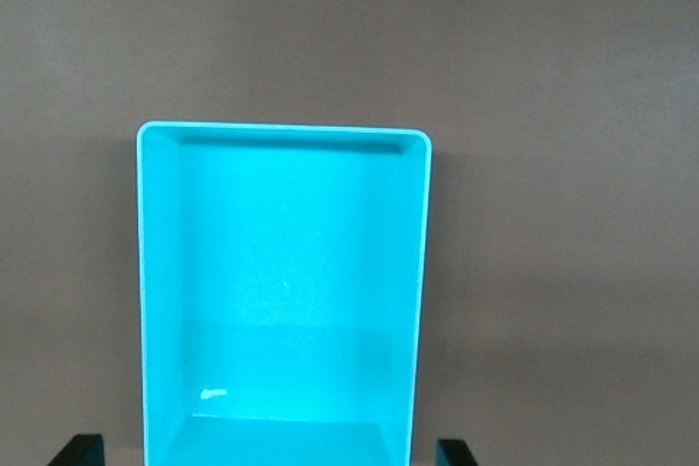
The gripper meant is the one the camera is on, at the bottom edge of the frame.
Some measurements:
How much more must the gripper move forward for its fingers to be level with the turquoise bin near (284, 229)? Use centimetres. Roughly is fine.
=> 41
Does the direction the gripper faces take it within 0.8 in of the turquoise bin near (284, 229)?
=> No.
